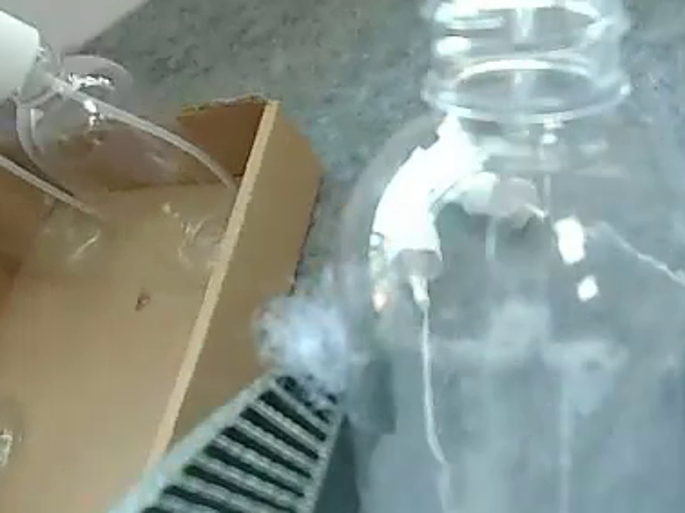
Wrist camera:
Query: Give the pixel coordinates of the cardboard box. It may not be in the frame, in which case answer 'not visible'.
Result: (240, 294)
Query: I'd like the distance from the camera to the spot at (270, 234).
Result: Approx. 281 mm
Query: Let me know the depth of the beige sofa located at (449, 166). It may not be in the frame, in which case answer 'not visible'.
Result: not visible
